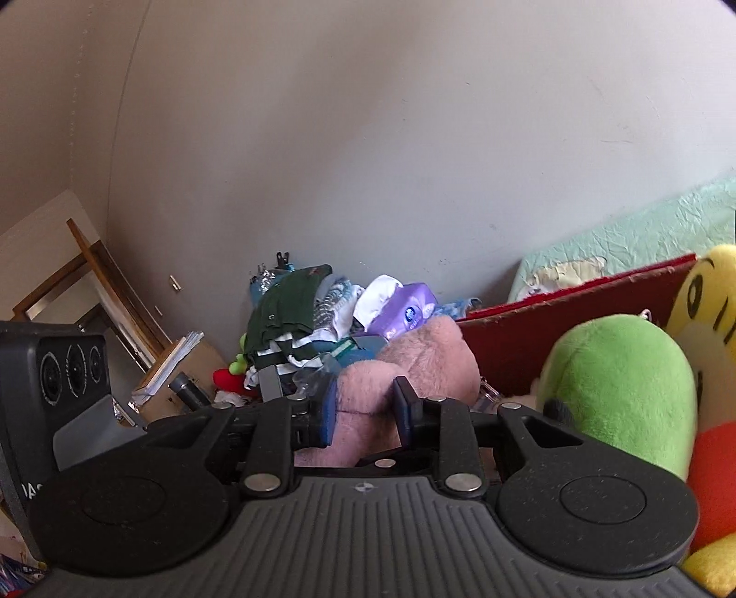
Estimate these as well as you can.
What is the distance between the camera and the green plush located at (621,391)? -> 93 mm
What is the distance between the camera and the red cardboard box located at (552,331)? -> 224 mm
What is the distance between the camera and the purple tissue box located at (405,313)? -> 628 mm
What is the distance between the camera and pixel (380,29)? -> 472 mm
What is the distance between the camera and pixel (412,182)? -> 641 mm
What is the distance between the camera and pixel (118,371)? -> 2991 mm
